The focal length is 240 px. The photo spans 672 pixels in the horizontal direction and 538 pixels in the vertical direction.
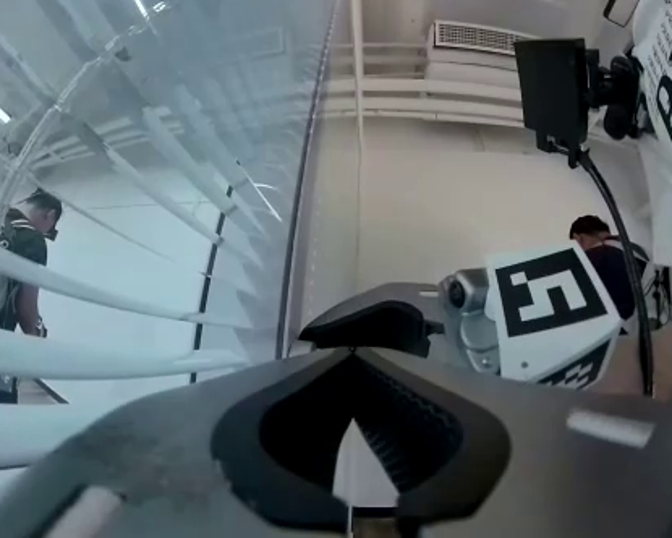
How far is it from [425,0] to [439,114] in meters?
0.918

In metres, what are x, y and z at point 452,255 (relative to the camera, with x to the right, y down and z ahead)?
(0.781, -0.073, 1.551)

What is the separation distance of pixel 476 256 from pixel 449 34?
163.2 centimetres

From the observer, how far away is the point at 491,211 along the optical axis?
1592mm

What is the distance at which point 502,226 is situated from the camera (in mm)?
1554

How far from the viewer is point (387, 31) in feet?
4.399

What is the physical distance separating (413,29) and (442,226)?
159.4 cm

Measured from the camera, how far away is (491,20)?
3.520ft

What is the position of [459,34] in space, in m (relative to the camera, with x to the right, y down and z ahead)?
(0.906, -1.641, 1.133)

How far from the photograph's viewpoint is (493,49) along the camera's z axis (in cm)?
112.2

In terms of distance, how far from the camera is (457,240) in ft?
5.152

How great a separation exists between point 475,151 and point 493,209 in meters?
0.579

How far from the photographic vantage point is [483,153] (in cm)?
172.9

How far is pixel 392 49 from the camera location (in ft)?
4.791

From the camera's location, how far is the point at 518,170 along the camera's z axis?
1.650 meters

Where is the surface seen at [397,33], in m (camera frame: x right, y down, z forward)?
(0.493, -1.837, 1.339)

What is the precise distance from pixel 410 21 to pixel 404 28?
75 mm

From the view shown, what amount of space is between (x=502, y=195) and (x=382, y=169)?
3.209 feet
